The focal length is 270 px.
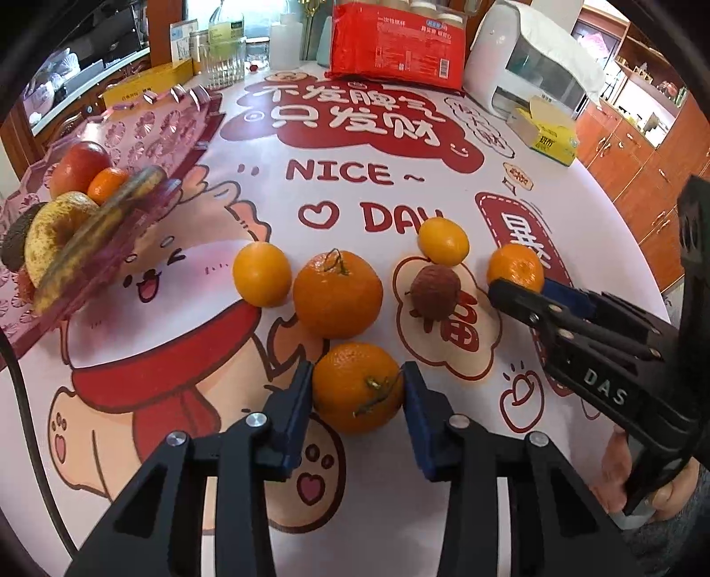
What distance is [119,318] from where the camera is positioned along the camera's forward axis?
127 mm

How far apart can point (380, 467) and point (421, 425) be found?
6.2 centimetres

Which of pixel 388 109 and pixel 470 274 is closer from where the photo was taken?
pixel 470 274

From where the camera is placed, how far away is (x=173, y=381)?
11.9cm

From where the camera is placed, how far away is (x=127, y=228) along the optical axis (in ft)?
0.328

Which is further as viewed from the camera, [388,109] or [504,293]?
[388,109]

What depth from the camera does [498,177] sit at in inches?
10.70

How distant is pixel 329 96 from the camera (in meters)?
0.309

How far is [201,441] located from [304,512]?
7.3 cm

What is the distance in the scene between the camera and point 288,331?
0.145m

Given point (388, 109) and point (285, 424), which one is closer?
point (285, 424)

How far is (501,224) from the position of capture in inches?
8.88

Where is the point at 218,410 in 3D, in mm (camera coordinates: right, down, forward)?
(-68, 56, 118)

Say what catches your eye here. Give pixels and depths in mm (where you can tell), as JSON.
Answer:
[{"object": "red package", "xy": [394, 42]}, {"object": "yellow tissue box", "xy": [548, 132], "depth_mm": 333}, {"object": "pink glass fruit bowl", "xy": [147, 132]}, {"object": "brown lychee", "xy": [434, 286], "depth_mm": 145}, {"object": "black cable", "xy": [22, 399]}, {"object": "white appliance", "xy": [527, 66]}]

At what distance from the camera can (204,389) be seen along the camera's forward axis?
12.2cm

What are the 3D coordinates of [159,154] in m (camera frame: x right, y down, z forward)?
(-0.170, -0.128, 0.167)

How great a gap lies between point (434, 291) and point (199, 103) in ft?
0.729

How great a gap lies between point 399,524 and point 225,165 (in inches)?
11.45
